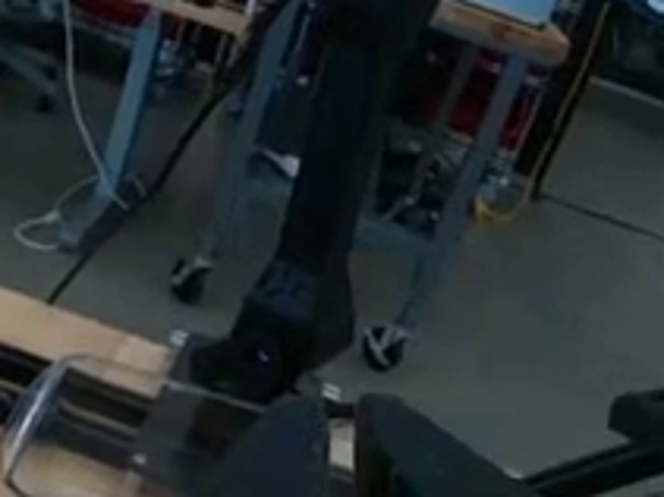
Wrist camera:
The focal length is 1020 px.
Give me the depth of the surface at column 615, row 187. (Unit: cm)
539.6 centimeters

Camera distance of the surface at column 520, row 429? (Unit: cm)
279.5 centimeters

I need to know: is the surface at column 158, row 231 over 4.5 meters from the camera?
no

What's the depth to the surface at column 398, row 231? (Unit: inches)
136.1 inches

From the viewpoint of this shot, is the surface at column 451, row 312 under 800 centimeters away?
yes

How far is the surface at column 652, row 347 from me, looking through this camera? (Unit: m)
3.652 meters

